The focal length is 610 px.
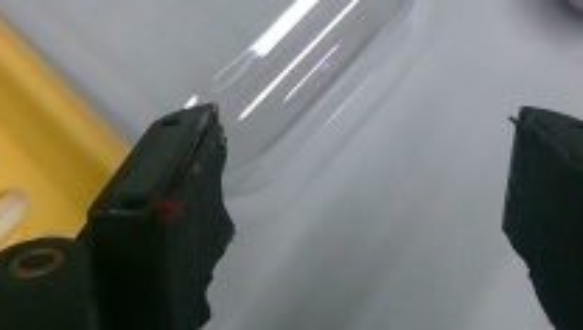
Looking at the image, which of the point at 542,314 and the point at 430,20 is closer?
the point at 542,314

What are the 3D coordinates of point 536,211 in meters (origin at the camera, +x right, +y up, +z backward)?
(0.038, -0.007, -0.092)

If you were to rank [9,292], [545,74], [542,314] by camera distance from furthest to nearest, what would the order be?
1. [545,74]
2. [542,314]
3. [9,292]

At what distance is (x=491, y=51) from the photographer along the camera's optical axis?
18.3 centimetres

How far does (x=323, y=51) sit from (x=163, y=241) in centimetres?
12.2

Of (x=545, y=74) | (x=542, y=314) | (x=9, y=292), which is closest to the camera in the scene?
(x=9, y=292)

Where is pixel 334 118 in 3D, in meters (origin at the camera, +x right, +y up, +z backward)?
(0.013, 0.014, -0.178)

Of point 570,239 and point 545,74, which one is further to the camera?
point 545,74

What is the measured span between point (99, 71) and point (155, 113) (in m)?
0.023

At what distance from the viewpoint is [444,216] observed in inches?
6.59

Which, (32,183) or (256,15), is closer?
(32,183)

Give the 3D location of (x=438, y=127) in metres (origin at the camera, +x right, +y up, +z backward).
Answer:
(0.043, 0.011, -0.176)

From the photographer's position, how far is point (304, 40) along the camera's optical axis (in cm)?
18.6

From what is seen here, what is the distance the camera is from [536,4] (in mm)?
188

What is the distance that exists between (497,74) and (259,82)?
0.072 meters

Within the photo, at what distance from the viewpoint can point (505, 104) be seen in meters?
0.178

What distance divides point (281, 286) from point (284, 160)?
0.116 feet

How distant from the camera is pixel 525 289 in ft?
0.526

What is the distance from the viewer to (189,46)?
186mm

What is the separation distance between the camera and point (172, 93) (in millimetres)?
181

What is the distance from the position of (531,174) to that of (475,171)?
0.080m

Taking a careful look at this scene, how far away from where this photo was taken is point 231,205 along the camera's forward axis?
6.70 inches

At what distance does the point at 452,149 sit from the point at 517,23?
0.159 feet
